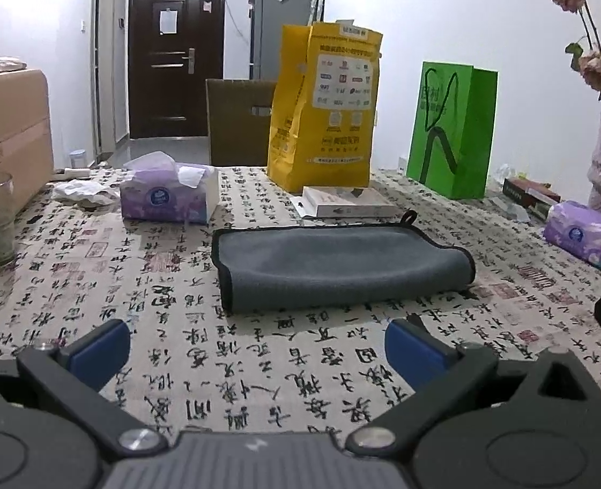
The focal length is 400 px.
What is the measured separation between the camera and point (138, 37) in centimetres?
401.5

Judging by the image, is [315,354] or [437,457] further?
[315,354]

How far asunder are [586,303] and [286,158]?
0.556 meters

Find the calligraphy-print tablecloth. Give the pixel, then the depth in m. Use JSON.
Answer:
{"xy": [261, 377], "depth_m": 0.307}

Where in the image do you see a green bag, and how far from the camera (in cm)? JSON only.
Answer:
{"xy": [457, 130], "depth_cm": 73.0}

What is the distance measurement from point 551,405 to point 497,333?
35.2 centimetres

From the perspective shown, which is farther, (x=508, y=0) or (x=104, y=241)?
(x=508, y=0)

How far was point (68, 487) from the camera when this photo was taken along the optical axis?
0.042 m

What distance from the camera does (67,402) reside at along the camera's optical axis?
63 mm

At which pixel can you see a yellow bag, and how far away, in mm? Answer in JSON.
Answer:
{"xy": [323, 108], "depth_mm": 654}

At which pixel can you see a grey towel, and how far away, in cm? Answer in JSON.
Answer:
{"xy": [336, 264], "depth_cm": 45.4}

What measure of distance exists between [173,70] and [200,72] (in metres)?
0.319

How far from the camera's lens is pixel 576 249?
55.1 centimetres

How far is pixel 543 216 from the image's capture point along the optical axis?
69.3 centimetres

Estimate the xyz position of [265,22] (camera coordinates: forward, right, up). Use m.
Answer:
(2.862, -0.246, 1.779)

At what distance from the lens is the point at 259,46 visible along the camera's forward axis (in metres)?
2.960

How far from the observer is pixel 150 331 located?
341 mm

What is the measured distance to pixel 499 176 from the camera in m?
0.920

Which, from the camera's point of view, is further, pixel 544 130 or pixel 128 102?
pixel 128 102

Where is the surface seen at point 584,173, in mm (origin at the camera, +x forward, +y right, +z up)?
(824, 732, 168)

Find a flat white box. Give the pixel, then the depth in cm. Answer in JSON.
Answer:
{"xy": [347, 202], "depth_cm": 62.9}

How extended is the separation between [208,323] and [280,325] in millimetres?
67
